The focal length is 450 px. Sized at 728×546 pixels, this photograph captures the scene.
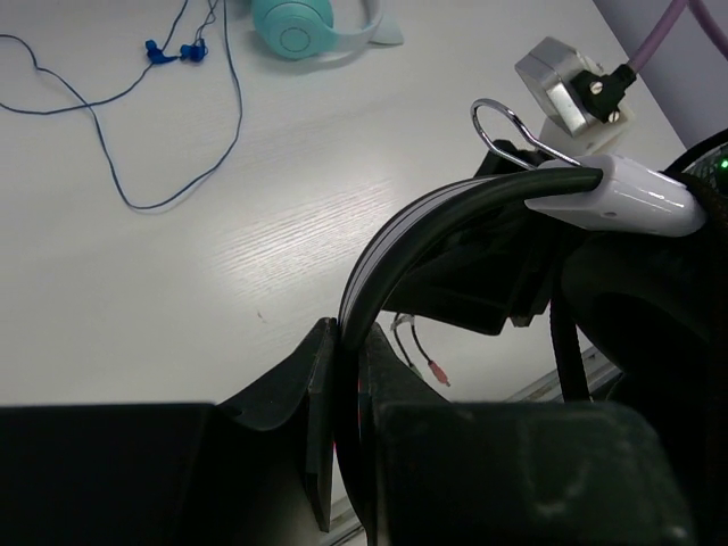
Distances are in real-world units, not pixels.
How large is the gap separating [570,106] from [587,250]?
100 mm

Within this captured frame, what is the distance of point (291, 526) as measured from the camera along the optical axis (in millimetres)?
69

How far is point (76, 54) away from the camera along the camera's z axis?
0.46 metres

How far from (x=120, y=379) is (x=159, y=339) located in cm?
4.6

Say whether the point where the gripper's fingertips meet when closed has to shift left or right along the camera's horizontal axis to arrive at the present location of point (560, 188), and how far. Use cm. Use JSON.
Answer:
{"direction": "right", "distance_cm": 5.7}

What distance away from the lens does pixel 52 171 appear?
42.2cm

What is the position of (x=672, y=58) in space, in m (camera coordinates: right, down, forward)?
(0.449, -0.325, 0.648)

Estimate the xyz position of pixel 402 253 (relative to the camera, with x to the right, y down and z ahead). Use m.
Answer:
(0.009, -0.007, 0.112)

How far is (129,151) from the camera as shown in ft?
1.46

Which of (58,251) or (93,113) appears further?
(93,113)

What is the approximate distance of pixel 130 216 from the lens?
0.43 metres

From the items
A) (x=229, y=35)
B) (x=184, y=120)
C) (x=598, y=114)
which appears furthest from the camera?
(x=229, y=35)

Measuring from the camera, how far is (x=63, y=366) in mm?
381

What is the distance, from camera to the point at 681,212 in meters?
0.12

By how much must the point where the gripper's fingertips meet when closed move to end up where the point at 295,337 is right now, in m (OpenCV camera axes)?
(-0.065, 0.041, 0.289)

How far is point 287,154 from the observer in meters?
0.49

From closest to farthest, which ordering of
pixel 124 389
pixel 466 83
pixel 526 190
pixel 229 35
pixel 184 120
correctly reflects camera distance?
pixel 526 190
pixel 124 389
pixel 184 120
pixel 229 35
pixel 466 83

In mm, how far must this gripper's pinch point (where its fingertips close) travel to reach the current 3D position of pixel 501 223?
126

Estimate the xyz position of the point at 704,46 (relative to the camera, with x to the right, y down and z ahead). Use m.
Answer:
(0.466, -0.322, 0.609)

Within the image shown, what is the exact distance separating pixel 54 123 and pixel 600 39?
73.9cm

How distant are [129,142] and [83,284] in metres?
0.15

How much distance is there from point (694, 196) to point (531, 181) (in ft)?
0.15

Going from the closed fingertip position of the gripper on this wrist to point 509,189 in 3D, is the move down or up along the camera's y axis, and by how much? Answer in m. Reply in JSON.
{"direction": "up", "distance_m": 0.040}

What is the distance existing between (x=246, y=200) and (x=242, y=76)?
15.3 cm

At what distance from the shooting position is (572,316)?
18.2 centimetres

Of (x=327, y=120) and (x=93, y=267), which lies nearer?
(x=93, y=267)

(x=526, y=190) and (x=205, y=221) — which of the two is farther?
(x=205, y=221)
